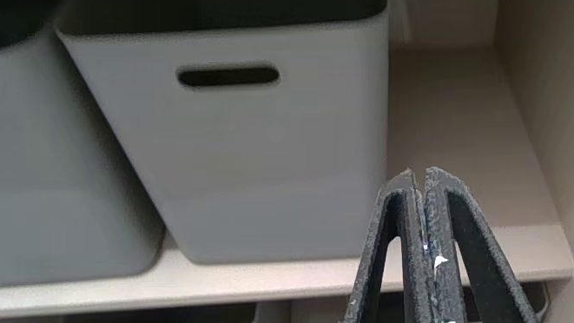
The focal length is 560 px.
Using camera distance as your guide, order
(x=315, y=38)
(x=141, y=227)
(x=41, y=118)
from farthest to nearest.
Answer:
1. (x=141, y=227)
2. (x=41, y=118)
3. (x=315, y=38)

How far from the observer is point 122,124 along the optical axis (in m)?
0.496

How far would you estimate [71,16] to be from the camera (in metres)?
0.471

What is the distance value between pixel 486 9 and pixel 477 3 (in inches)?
0.76

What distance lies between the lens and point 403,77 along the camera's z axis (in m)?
0.866

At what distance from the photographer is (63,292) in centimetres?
65.4

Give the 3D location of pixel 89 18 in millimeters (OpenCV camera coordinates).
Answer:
(-153, -112, 486)

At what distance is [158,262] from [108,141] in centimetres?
17.7

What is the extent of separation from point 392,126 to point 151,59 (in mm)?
416

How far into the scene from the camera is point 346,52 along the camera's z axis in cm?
42.3

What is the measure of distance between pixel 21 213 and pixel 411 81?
1.799 feet

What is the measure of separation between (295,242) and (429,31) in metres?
0.470

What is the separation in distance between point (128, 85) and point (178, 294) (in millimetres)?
262

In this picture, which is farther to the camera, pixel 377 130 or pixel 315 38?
pixel 377 130

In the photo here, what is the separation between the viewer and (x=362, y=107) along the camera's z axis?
0.460 meters

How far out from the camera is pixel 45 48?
1.500ft

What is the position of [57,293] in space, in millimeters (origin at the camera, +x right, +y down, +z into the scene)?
(-249, 146, 654)

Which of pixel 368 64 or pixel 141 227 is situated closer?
pixel 368 64

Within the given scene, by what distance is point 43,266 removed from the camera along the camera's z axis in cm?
63.3

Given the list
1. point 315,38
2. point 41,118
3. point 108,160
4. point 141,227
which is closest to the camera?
point 315,38

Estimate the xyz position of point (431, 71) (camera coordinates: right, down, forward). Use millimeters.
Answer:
(223, -139, 868)

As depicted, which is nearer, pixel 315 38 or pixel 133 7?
pixel 315 38

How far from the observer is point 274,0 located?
701 millimetres
